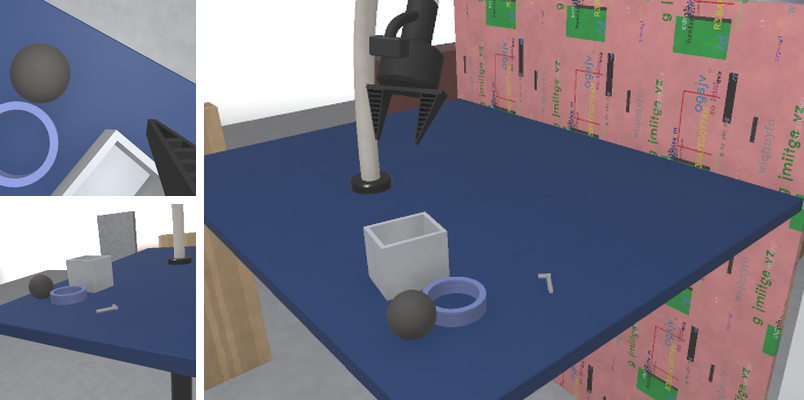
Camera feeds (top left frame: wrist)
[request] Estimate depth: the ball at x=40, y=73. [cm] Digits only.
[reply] 29.6
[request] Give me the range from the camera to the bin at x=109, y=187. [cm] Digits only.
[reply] 35.3
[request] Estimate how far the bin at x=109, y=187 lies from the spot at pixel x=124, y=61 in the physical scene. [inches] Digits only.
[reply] 6.0
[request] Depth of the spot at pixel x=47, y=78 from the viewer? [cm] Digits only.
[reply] 29.8
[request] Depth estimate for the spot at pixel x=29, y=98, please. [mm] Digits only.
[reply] 313
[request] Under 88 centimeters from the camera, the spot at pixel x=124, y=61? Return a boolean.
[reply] True
